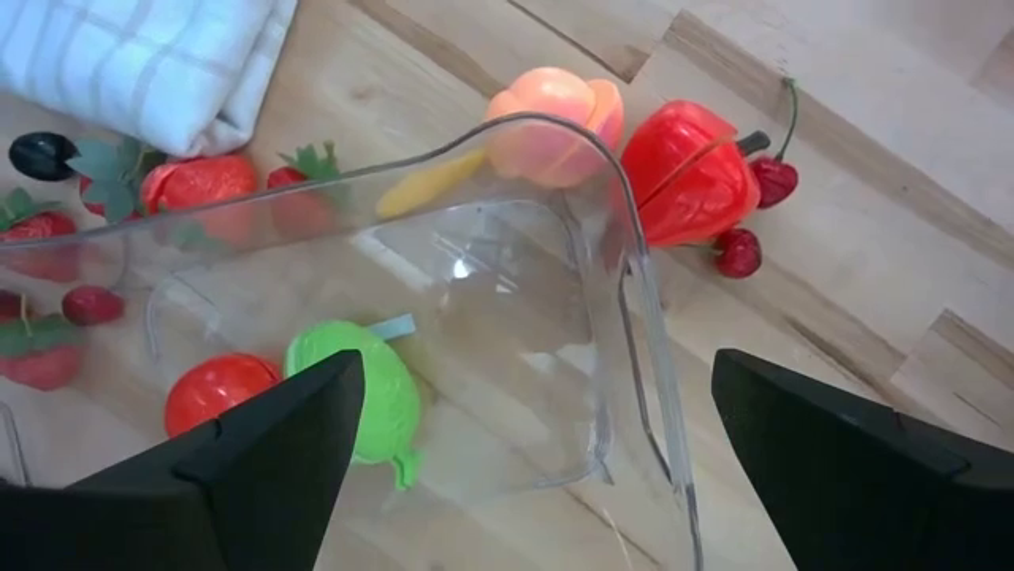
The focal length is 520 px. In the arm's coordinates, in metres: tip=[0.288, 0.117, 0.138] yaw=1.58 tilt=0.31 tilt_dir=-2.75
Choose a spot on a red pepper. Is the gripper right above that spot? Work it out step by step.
Red pepper: at (685, 165)
Where the gripper would land: (562, 298)
Offset right in the image ≈ 0.049 m
Offset up in the image ≈ 0.057 m
Image right, in the arm's axes = (cos(yaw), sin(yaw)) = (cos(1.58), sin(1.58)) = (-0.009, 1.000)
Image up, in the arm's axes = (-sin(yaw), cos(yaw)) = (-1.000, -0.009)
Move = offset right × image right + offset up × image up = 0.049 × (-0.009, 1.000) + 0.057 × (-1.000, -0.009) = (-0.057, 0.048) m
New position = tip + move = (0.288, 0.117) + (-0.057, 0.048) = (0.231, 0.165) m
Distance to move = √((-0.057)² + 0.048²) = 0.075 m
Lined up (within 0.02 m)? 0.075 ≥ 0.02, so no
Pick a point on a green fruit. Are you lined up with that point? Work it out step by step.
Green fruit: at (392, 403)
Where the gripper would land: (562, 298)
Offset right in the image ≈ -0.072 m
Offset up in the image ≈ -0.043 m
Image right, in the arm's axes = (cos(yaw), sin(yaw)) = (cos(1.58), sin(1.58)) = (-0.009, 1.000)
Image up, in the arm's axes = (-sin(yaw), cos(yaw)) = (-1.000, -0.009)
Move = offset right × image right + offset up × image up = -0.072 × (-0.009, 1.000) + (-0.043) × (-1.000, -0.009) = (0.044, -0.072) m
New position = tip + move = (0.288, 0.117) + (0.044, -0.072) = (0.332, 0.045) m
Distance to move = √(0.044² + (-0.072)²) = 0.084 m
Lined up (within 0.02 m)? 0.084 ≥ 0.02, so no
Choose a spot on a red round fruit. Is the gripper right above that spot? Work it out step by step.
Red round fruit: at (233, 375)
Where the gripper would land: (562, 298)
Offset right in the image ≈ -0.144 m
Offset up in the image ≈ -0.032 m
Image right, in the arm's axes = (cos(yaw), sin(yaw)) = (cos(1.58), sin(1.58)) = (-0.009, 1.000)
Image up, in the arm's axes = (-sin(yaw), cos(yaw)) = (-1.000, -0.009)
Move = offset right × image right + offset up × image up = -0.144 × (-0.009, 1.000) + (-0.032) × (-1.000, -0.009) = (0.033, -0.144) m
New position = tip + move = (0.288, 0.117) + (0.033, -0.144) = (0.321, -0.027) m
Distance to move = √(0.033² + (-0.144)²) = 0.148 m
Lined up (within 0.02 m)? 0.148 ≥ 0.02, so no
